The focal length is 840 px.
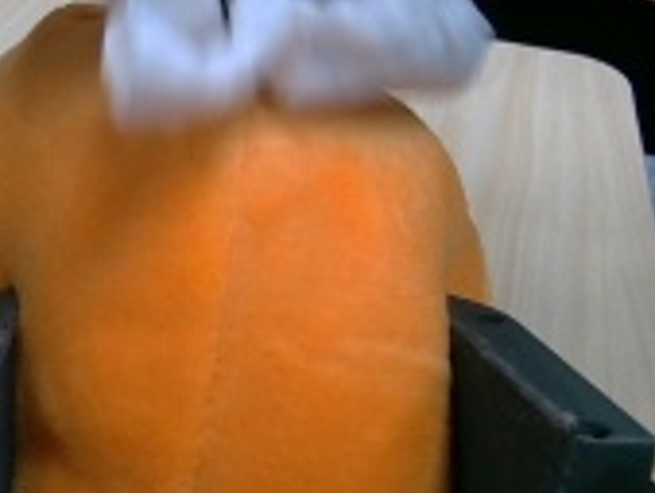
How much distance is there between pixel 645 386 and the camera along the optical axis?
0.865 ft

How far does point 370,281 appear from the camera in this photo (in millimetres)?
81

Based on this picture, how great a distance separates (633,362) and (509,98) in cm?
16.2

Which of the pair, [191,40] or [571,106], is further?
[571,106]

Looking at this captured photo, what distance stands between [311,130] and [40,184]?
27 mm

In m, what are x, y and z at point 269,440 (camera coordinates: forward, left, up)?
(0.074, 0.005, -0.017)

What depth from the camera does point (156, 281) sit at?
0.076 metres

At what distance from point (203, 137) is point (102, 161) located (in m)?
0.010

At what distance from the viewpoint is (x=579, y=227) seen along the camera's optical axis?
1.065 ft

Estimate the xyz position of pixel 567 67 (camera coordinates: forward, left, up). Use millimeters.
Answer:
(432, -108, 83)

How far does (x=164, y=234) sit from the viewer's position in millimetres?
77

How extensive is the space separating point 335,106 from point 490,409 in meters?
0.033

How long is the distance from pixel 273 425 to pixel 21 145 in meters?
0.038

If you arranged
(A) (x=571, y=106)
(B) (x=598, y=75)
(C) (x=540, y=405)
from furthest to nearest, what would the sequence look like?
(B) (x=598, y=75) > (A) (x=571, y=106) > (C) (x=540, y=405)

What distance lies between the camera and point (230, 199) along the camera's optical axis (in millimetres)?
78

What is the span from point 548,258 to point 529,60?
0.519 ft

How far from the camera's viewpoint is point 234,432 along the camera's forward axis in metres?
0.074

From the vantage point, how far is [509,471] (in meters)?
0.077

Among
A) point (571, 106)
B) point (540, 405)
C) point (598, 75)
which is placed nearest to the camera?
point (540, 405)

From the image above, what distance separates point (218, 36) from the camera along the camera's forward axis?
3.46 inches

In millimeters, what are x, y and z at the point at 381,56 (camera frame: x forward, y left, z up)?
(94, -5, 20)

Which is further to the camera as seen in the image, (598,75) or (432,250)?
(598,75)

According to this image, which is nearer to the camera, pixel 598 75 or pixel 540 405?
pixel 540 405
